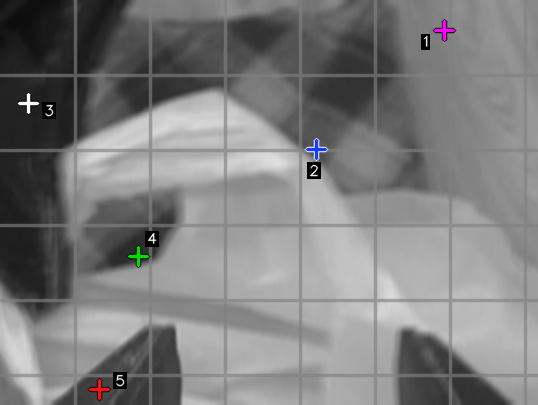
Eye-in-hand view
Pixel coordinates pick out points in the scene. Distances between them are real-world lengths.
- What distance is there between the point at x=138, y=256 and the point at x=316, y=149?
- Just about 13.4cm.
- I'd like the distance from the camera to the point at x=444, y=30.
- The point at x=444, y=30 sits about 69.3cm away.
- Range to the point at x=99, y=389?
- Close to 11.5cm.
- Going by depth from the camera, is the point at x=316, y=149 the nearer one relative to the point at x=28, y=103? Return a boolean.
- False
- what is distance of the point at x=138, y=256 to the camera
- Roughly 53.3cm.
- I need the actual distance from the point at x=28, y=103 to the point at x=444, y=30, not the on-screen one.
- Roughly 48.6cm in a straight line.
